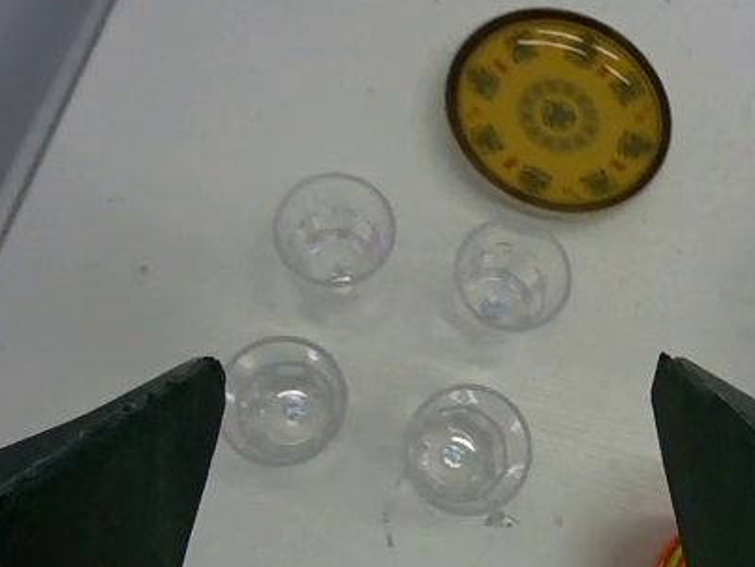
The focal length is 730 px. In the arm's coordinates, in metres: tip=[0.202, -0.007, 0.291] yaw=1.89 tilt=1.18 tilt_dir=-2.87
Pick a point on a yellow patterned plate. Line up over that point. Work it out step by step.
Yellow patterned plate: at (558, 107)
Where the gripper would land: (385, 501)
Gap right in the picture ≈ 0.103 m
Gap up in the picture ≈ 0.250 m
Picture right, in the arm's axes = (cos(yaw), sin(yaw)) = (cos(1.89), sin(1.89)) = (-0.314, 0.949)
Picture up, in the arm's axes = (-sin(yaw), cos(yaw)) = (-0.949, -0.314)
Move = gap right * picture right + gap up * picture up = 0.103 * (-0.314, 0.949) + 0.250 * (-0.949, -0.314) = (-0.270, 0.019) m
New position = tip + move = (0.202, -0.007) + (-0.270, 0.019) = (-0.068, 0.012) m
Length of the move = sqrt((-0.270)^2 + 0.019^2) = 0.271 m
Already lined up (within 0.02 m)? 0.271 >= 0.02, so no
